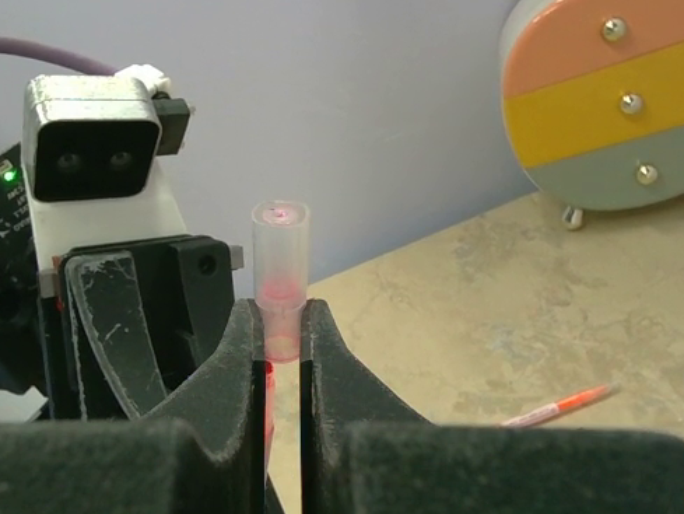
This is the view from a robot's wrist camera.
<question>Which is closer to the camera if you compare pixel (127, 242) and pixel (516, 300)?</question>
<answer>pixel (127, 242)</answer>
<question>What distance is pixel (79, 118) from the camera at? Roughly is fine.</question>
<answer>around 186mm</answer>
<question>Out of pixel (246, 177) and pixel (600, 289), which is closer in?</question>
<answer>pixel (600, 289)</answer>
